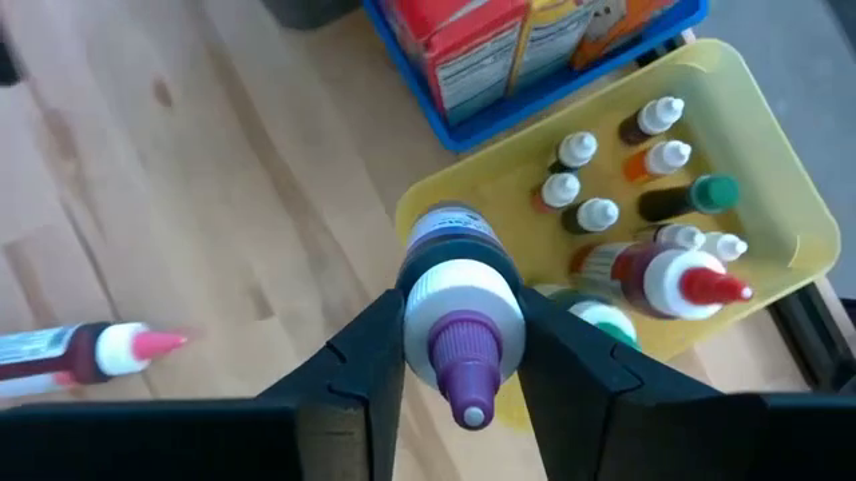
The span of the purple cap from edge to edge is 0.01 metres.
